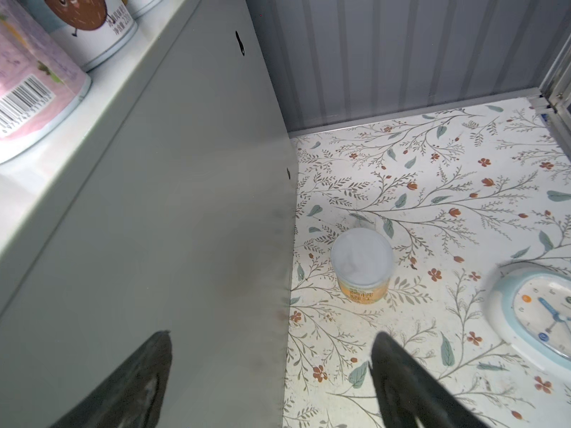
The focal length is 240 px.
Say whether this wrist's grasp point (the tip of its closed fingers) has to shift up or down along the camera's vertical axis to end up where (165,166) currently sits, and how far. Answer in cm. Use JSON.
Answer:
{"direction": "up", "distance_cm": 7.6}

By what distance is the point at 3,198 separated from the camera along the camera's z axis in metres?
0.093

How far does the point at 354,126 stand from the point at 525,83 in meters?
0.320

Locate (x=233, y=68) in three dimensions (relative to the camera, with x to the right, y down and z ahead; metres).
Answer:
(-0.056, -0.144, 0.248)

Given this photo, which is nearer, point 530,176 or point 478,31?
point 530,176

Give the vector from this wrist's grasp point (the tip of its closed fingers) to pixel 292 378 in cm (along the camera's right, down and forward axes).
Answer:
(1.6, 16.5, 24.4)

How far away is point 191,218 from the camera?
0.166m

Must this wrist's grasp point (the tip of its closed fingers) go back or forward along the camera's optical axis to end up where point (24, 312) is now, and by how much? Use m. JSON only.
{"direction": "back", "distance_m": 0.018}

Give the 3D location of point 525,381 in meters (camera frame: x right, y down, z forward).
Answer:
(0.261, 0.171, 0.283)

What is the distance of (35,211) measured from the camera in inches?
3.22

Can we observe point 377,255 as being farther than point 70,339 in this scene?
Yes

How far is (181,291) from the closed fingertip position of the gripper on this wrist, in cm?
8.3

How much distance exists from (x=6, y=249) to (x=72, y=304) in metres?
0.029

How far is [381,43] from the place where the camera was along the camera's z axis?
0.452m

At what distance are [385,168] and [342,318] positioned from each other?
0.276m

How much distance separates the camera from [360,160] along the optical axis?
0.500 meters

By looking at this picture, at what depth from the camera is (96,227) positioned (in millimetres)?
102

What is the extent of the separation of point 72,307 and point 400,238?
407 millimetres

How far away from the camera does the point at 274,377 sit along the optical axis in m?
0.301

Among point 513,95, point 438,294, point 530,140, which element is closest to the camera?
point 438,294

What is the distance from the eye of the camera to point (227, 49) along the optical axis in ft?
0.778

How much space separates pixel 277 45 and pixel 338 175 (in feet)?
0.882

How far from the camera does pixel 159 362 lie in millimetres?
89

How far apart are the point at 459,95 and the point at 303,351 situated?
1.847 feet

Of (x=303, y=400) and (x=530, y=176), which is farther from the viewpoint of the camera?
(x=530, y=176)

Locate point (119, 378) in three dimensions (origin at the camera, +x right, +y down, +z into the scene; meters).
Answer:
(-0.050, 0.046, 0.070)

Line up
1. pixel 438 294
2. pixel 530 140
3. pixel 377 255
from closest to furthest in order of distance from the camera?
pixel 377 255 < pixel 438 294 < pixel 530 140
